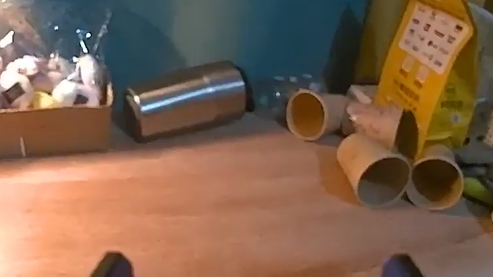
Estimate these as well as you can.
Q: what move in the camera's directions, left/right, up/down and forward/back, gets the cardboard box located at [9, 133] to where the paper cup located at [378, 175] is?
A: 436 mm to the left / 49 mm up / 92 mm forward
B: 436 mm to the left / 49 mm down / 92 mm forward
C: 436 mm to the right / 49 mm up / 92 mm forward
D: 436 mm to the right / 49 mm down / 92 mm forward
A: D
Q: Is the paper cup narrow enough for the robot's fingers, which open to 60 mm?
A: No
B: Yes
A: A
